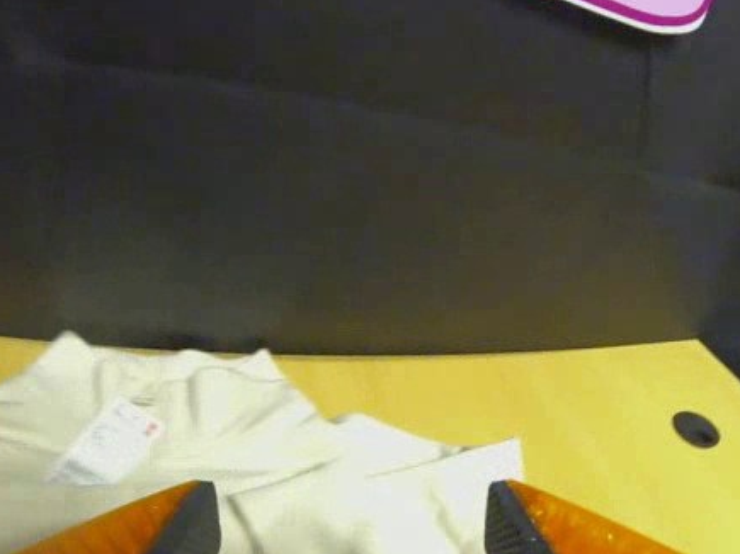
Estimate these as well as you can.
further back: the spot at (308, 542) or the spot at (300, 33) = spot at (308, 542)
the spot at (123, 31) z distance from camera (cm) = 17.4
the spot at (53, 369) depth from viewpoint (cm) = 31.7
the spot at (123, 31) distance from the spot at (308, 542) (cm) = 28.4
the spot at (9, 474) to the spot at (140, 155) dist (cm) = 22.1
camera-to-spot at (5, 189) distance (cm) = 22.0
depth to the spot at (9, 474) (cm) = 24.4
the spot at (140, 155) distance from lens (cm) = 22.4
